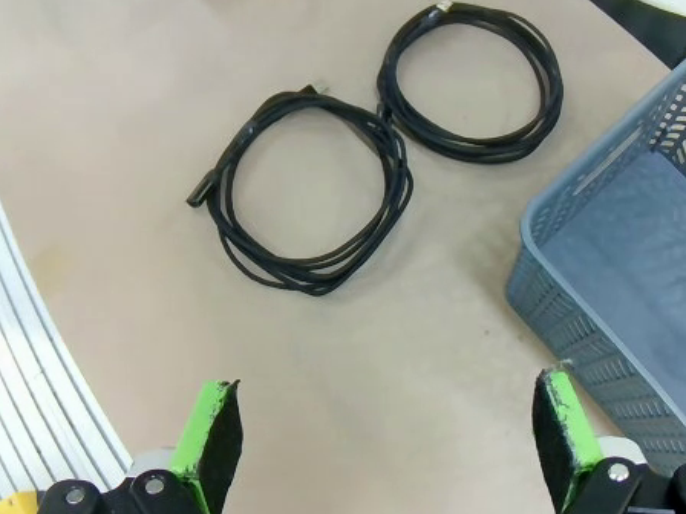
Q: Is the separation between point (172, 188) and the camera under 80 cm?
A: yes
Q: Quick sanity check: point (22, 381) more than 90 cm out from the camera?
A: no
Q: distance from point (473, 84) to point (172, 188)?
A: roughly 28.3 cm
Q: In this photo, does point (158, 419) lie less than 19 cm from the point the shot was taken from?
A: no
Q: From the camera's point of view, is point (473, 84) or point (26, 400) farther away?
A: point (26, 400)
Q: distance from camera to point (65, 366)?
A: roughly 56.7 cm
